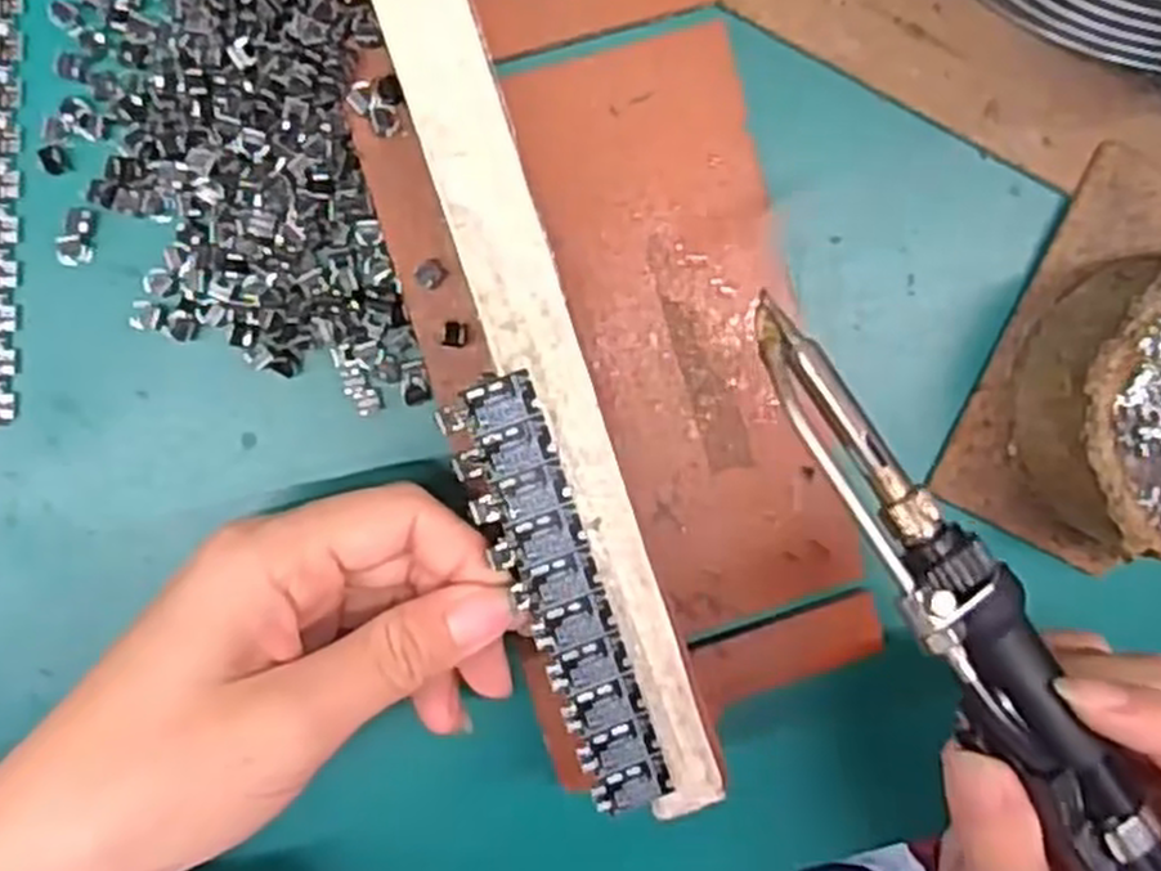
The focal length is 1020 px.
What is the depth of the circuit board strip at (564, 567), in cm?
24.2
